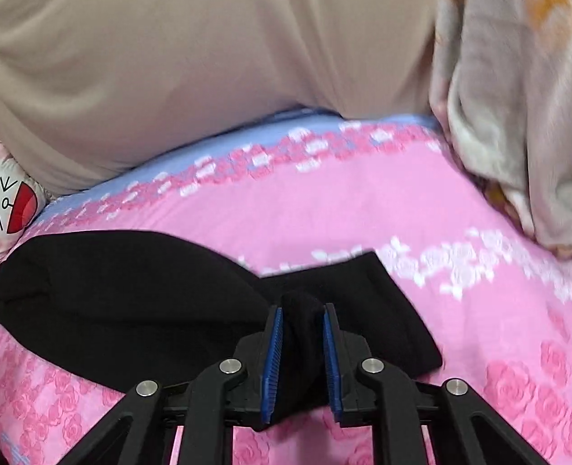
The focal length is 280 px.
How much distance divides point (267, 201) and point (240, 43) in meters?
0.245

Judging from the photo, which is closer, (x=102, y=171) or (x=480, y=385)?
(x=480, y=385)

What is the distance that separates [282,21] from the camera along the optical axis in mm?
318

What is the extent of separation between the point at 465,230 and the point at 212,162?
0.391m

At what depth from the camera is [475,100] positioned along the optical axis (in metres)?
0.224

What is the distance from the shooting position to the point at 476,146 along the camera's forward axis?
240 millimetres

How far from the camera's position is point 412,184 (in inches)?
11.35

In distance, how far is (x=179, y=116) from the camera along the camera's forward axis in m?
0.432

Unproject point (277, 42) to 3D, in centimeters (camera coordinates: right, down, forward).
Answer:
(-1.6, -27.7, 34.2)

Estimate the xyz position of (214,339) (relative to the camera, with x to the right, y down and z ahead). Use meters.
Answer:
(-0.043, 0.062, 0.153)

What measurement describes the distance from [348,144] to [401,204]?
0.150 meters

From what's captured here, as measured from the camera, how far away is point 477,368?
13.1cm

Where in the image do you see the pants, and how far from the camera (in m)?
(122, 290), 0.172 m

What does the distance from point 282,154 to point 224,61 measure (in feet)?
0.571

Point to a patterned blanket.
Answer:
(529, 105)

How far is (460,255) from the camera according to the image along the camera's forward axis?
0.673 feet

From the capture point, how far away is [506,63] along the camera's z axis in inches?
6.28

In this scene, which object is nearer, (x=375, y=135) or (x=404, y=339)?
(x=404, y=339)

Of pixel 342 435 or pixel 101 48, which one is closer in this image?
pixel 342 435
